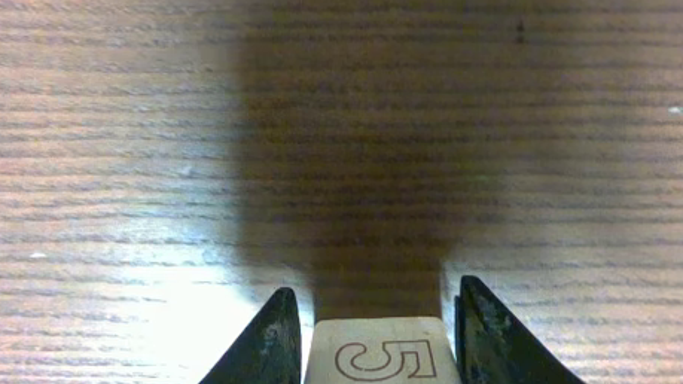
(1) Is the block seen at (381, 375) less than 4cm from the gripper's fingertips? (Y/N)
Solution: Y.
